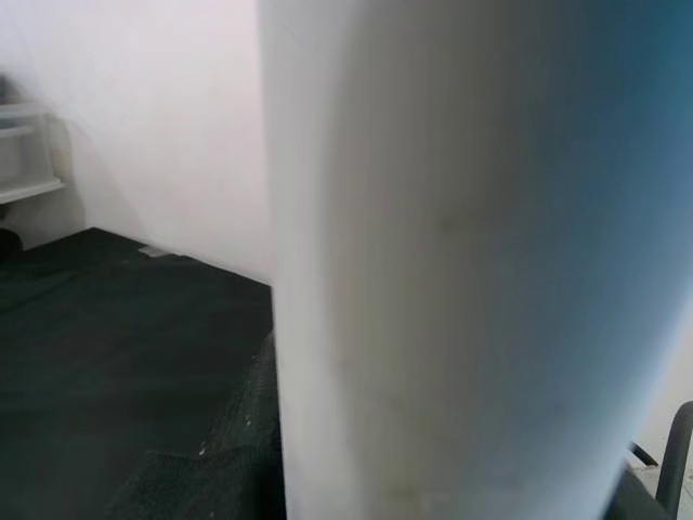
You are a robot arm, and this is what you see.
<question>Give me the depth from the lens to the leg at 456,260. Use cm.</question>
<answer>about 5.1 cm</answer>
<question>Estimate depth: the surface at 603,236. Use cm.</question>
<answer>about 5.2 cm</answer>
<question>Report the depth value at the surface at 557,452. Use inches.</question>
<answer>about 2.4 in</answer>
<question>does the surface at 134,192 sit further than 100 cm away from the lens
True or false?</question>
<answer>false</answer>
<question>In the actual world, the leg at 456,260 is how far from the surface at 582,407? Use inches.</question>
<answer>about 1.2 in</answer>
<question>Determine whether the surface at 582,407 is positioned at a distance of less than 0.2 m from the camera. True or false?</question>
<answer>true</answer>
